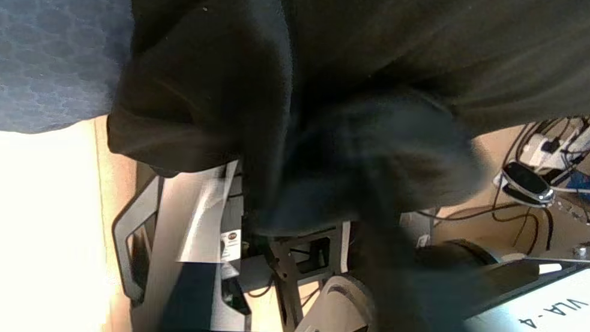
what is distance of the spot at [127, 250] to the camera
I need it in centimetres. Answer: 56.1 centimetres
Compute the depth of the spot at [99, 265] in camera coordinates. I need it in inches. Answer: 29.6 inches
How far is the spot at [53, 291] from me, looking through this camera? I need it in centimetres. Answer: 73.0 centimetres
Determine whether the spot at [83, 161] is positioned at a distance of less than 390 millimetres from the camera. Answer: no
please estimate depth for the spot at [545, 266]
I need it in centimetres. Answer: 37.4 centimetres
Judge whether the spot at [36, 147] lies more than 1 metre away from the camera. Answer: no
